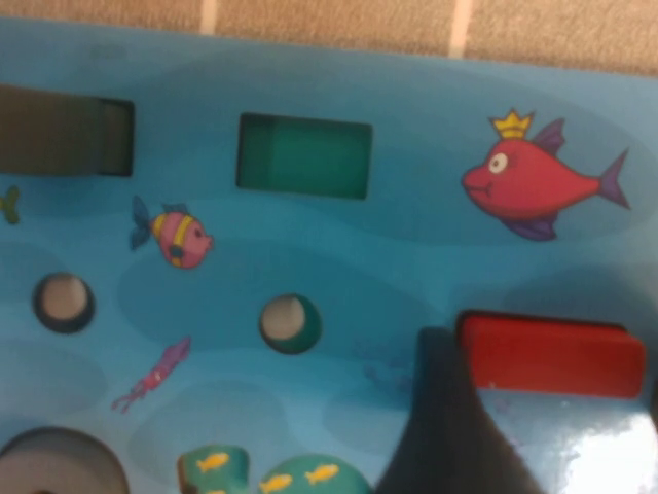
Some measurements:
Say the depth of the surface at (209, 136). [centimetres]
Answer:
About 12.2 centimetres.
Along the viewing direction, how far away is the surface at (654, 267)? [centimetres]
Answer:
Depth: 12.1 centimetres.
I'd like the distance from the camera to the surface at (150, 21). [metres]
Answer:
Close to 0.125 metres.
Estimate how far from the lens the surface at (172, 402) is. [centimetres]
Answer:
I'd estimate 13.1 centimetres.
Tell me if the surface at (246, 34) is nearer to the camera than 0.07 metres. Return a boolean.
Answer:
False
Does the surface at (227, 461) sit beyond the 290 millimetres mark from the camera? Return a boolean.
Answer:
False
